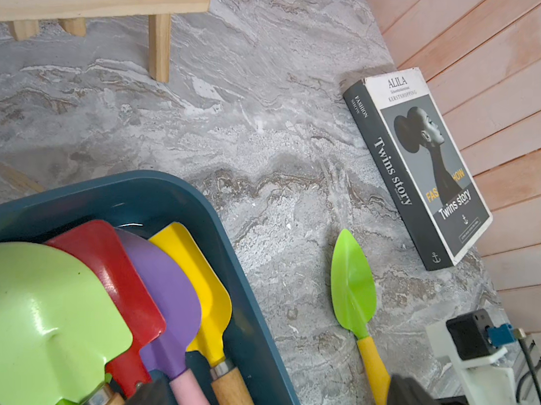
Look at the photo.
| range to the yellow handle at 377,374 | 33.9 cm. |
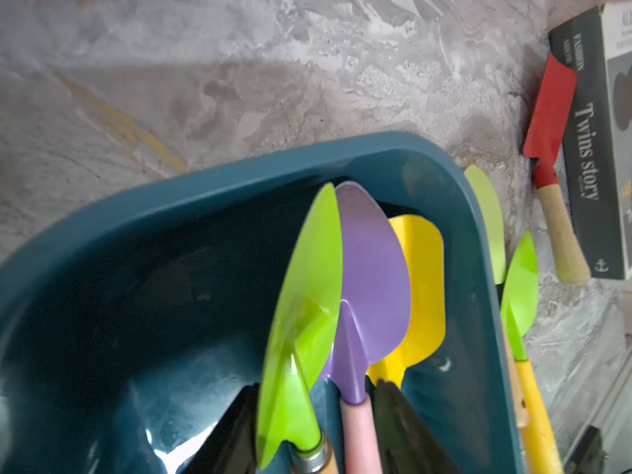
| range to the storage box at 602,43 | 25.5 cm. |
